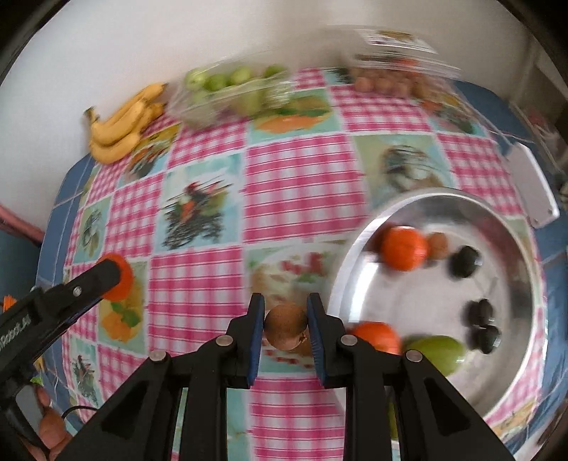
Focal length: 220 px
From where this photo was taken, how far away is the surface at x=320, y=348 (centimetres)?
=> 8.0 cm, roughly.
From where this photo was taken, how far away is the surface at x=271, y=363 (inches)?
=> 6.7 in or so.
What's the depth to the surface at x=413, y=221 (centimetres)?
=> The surface at x=413, y=221 sits about 17.2 cm away.
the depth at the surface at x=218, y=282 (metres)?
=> The surface at x=218, y=282 sits about 0.202 m away.
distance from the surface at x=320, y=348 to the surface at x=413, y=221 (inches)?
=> roughly 5.9 in
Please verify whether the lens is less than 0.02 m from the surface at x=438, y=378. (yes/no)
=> no
